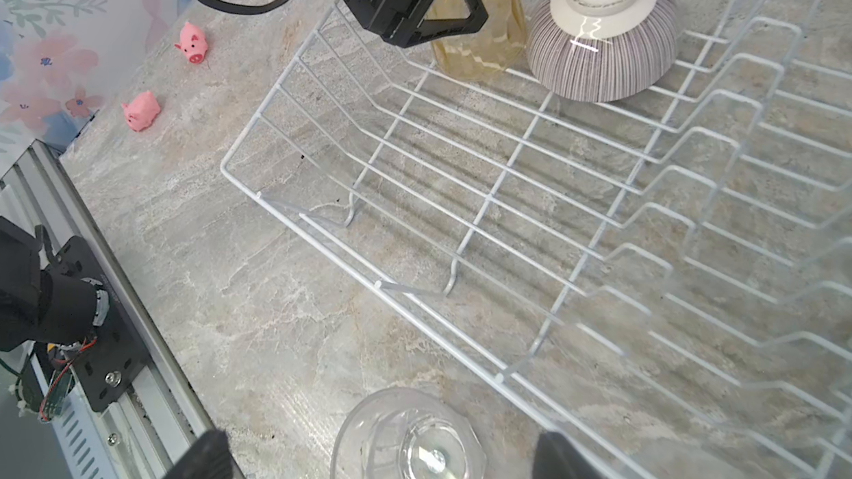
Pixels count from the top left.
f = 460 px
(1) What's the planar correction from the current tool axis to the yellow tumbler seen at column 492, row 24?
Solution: right: 3.5 inches, up: 1.4 inches
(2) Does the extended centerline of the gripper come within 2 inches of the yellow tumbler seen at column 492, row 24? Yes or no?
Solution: no
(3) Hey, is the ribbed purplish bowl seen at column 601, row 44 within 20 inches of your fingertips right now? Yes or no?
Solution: yes
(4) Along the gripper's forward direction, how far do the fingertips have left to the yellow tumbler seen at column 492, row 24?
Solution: ~12.2 inches
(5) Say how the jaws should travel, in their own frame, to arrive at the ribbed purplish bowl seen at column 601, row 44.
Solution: right: 6.2 inches, up: 1.2 inches, forward: 10.5 inches
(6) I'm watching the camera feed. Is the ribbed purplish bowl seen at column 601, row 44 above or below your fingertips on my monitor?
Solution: above
